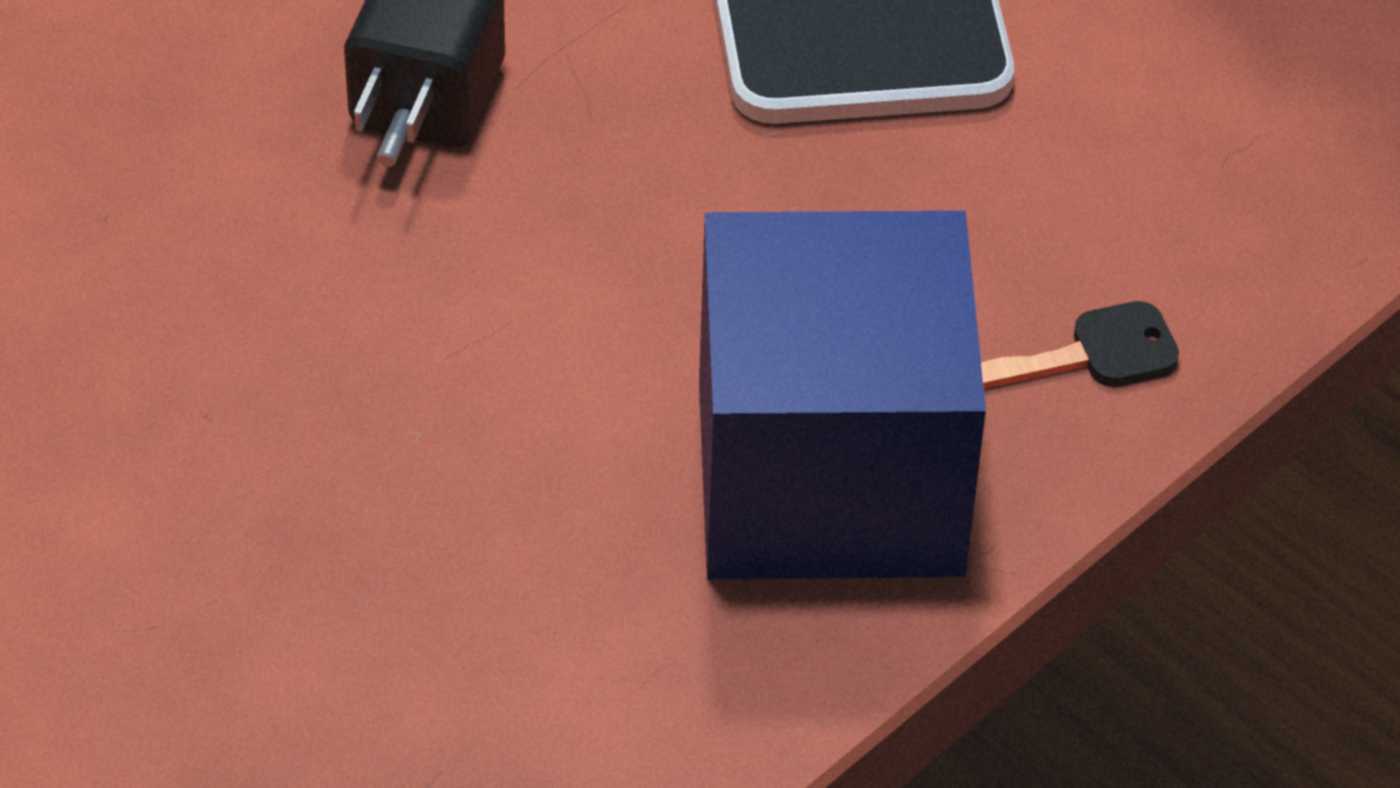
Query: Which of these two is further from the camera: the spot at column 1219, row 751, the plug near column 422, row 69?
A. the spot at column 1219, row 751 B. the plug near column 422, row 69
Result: A.
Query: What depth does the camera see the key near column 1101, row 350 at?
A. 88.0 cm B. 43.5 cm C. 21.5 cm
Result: A.
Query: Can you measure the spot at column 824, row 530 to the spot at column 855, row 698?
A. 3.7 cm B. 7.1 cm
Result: A.
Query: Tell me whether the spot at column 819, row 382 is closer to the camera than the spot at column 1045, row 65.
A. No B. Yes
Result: B.
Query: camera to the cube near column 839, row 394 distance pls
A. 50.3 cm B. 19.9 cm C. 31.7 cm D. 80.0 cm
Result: D.
